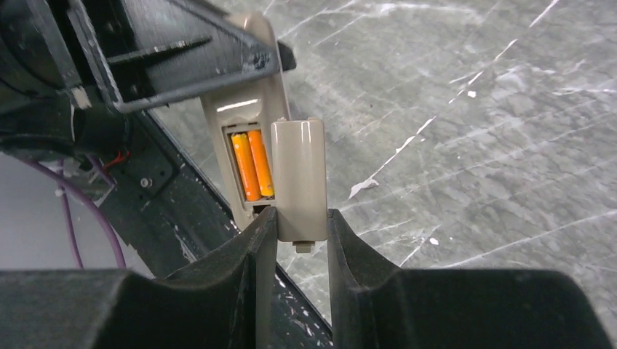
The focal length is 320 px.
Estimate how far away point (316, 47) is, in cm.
33.4
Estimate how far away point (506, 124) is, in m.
0.286
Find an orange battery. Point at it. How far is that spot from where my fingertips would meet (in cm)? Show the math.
Where the fingertips would meet: pixel (302, 212), depth ≈ 14.9 cm
Orange battery: pixel (241, 145), depth ≈ 18.2 cm
Forward = object depth − fingertip depth = 18.2 − 14.9 = 3.3 cm
Right of the fingertips ≈ -3.6 cm
Down from the fingertips ≈ -3.5 cm
Straight-line distance = √(forward² + right² + down²) = √(3.3² + (-3.6)² + (-3.5)²) = 6.0 cm
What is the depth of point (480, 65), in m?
0.293
